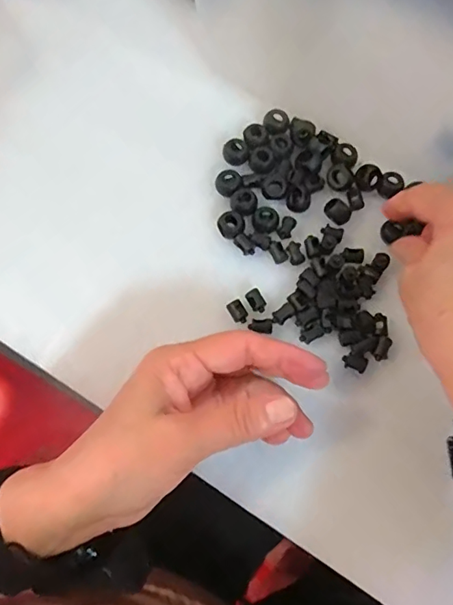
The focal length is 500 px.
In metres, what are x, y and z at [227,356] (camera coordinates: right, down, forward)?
(0.000, 0.028, 0.257)

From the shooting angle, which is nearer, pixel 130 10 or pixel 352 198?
pixel 352 198

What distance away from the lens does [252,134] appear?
34.3cm

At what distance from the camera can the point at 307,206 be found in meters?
0.33

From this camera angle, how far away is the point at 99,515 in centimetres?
23.2

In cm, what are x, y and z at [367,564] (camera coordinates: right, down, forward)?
(7.9, 14.6, 27.6)

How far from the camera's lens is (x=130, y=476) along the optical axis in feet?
0.75

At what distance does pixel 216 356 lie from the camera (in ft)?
0.84

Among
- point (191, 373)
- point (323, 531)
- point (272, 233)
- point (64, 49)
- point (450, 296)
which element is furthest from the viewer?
point (64, 49)

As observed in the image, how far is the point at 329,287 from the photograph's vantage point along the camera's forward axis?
12.27 inches

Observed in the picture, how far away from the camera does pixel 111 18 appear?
0.37m

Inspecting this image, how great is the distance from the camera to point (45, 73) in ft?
1.18

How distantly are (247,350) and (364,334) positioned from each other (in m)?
0.09

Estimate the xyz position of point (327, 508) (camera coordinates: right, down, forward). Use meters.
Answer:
(0.058, 0.118, 0.285)

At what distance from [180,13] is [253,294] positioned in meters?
0.23

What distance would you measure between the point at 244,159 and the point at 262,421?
0.603 feet

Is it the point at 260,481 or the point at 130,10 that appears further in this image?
the point at 130,10

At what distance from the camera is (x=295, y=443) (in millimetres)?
289

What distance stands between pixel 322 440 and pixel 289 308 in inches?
3.16

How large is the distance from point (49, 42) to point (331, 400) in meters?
0.32

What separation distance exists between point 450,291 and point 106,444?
17.0 centimetres

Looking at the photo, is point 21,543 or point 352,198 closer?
point 21,543

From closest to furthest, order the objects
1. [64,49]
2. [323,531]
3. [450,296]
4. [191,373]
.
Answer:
[450,296] < [191,373] < [323,531] < [64,49]
